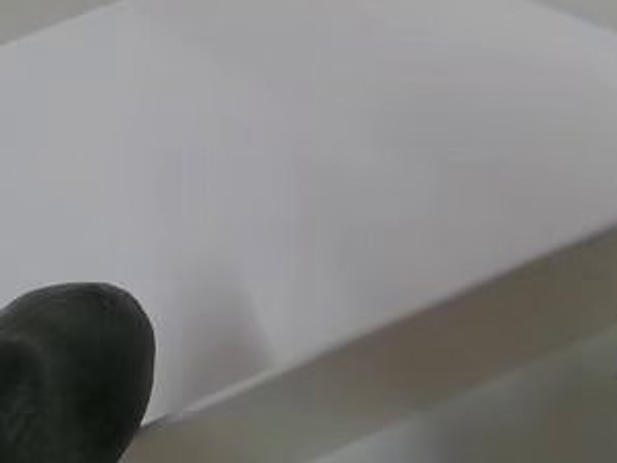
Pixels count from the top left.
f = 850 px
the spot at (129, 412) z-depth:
9.5cm.
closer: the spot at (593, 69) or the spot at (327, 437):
The spot at (327, 437).
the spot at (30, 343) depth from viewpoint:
7.5cm.
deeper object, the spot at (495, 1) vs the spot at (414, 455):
The spot at (495, 1).
